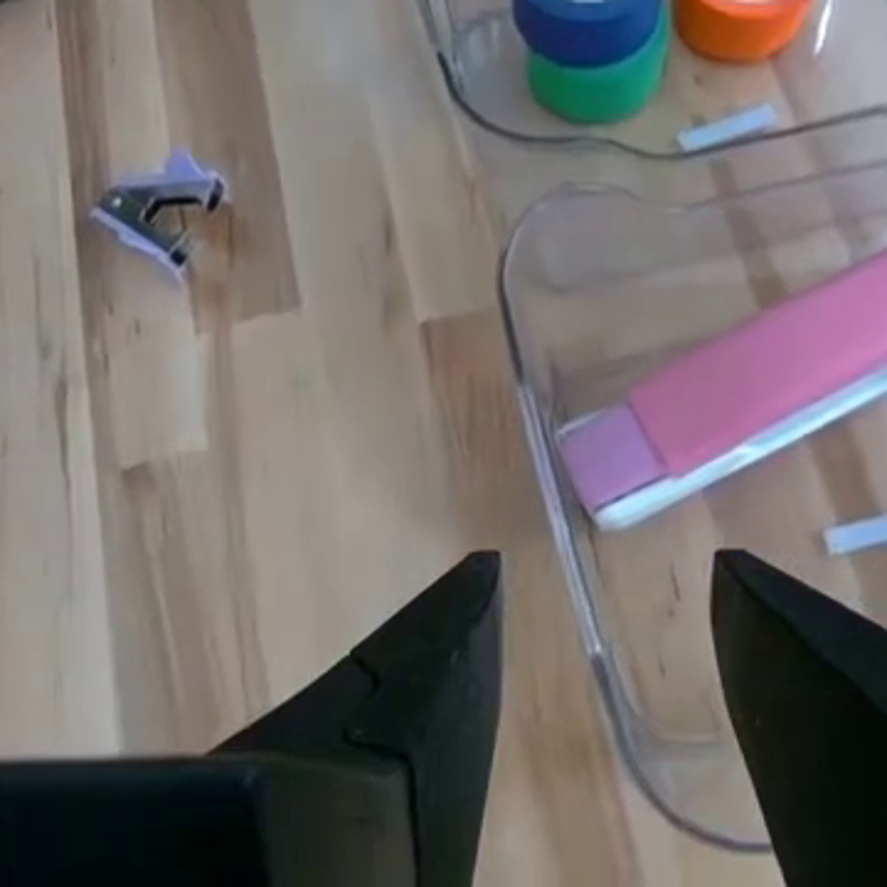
Sweeping your gaze from the left side of the picture, which of the pink stapler or the orange tape roll @ [733, 40] would you notice later?
a. the pink stapler
b. the orange tape roll
a

Camera's view: is rightward or leftward the way to push the pink stapler so it ends up touching the green roll @ [585, 94]?
a. leftward
b. rightward
a

Measuring horizontal pixel position from the image's left edge, is the green roll @ [585, 94] nearer to that edge than the orange tape roll @ [733, 40]?
a. yes
b. no
a

